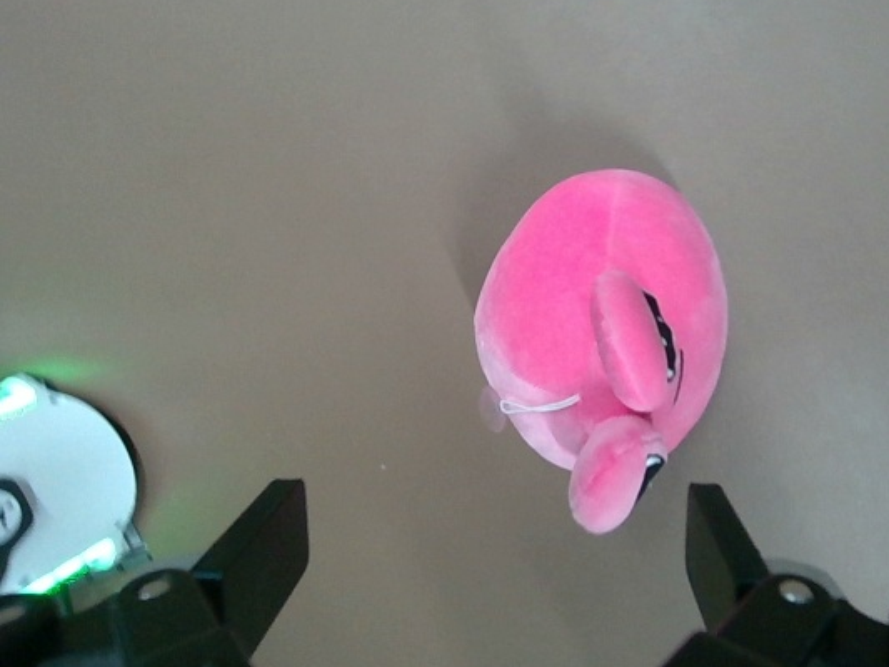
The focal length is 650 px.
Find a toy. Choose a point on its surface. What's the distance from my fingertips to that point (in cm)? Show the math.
Where the fingertips would meet: at (498, 523), depth: about 16.4 cm
Toy: at (602, 300), depth: about 27.4 cm
Ahead = object depth - fingertip depth = 27.4 - 16.4 = 11.0 cm
Right of the fingertips: about 3.8 cm
Down from the fingertips: about -5.3 cm
Total distance = sqrt(ahead^2 + right^2 + down^2) = sqrt(11.0^2 + 3.8^2 + (-5.3)^2) = 12.8 cm
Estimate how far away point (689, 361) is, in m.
0.33
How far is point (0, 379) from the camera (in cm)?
54.8
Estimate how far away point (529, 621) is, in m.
0.49
